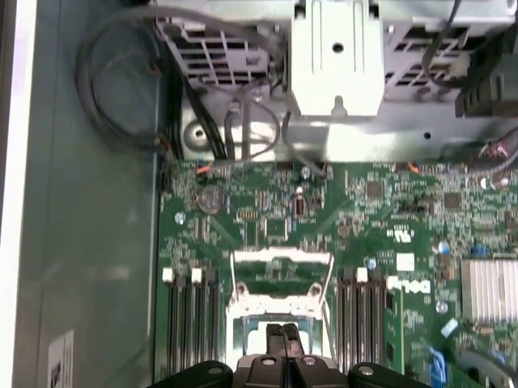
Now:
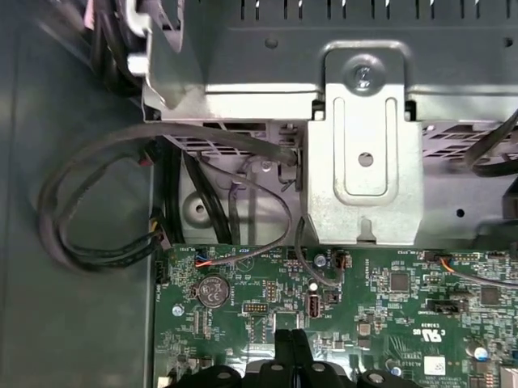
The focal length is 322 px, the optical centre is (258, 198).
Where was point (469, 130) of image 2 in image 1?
[424, 35]
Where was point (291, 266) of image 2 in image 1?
[280, 178]
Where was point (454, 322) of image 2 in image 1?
[422, 224]
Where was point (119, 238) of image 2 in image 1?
[132, 133]
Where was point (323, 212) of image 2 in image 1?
[304, 89]
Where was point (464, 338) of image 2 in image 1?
[430, 237]
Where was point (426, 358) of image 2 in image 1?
[398, 255]
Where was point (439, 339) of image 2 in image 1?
[408, 239]
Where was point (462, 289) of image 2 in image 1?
[428, 196]
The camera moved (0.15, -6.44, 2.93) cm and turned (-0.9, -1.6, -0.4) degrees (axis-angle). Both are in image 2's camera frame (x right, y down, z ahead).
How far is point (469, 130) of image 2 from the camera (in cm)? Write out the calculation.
Match in image 1: (424, 35)
Lens distortion: small
With the camera's turn undone = (424, 35) rotated by (0.9, 1.6, 0.4) degrees = (438, 27)
Parallax in y = 27 - 130 = -103 px
Pixels from centre = 27 - 198 = -171 px
Depth = (focal length × move down - pixels from centre × move ahead) / parallax = (322 × (-6.44) - (-171) × 2.93) / (-103) = (-2073.68 - (-501.03)) / (-103) = -1572.65 / (-103) = 15.3 cm
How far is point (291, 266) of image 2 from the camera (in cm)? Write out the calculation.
Match in image 1: (280, 178)
Lens distortion: small
With the camera's turn undone = (280, 178) rotated by (0.9, 1.6, 0.4) degrees = (289, 173)
Parallax in y = 173 - 266 = -93 px
Pixels from centre = 173 - 198 = -25 px
Depth = (focal length × move down - pixels from centre × move ahead) / parallax = (322 × (-6.44) - (-25) × 2.93) / (-93) = (-2073.68 - (-73.25)) / (-93) = -2000.43 / (-93) = 21.5 cm
